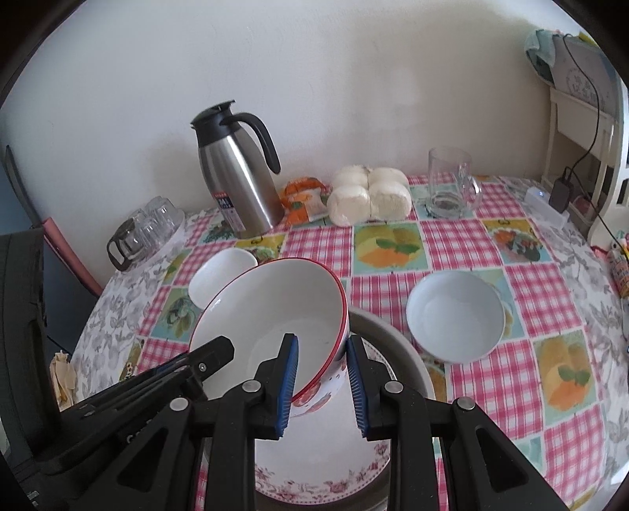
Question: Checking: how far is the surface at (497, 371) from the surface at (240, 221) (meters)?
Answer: 0.497 m

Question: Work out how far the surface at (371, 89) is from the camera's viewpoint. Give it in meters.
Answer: 0.404 m

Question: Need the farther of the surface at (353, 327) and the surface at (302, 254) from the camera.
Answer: the surface at (302, 254)

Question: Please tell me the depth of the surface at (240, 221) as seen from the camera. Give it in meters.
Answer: 0.458 m

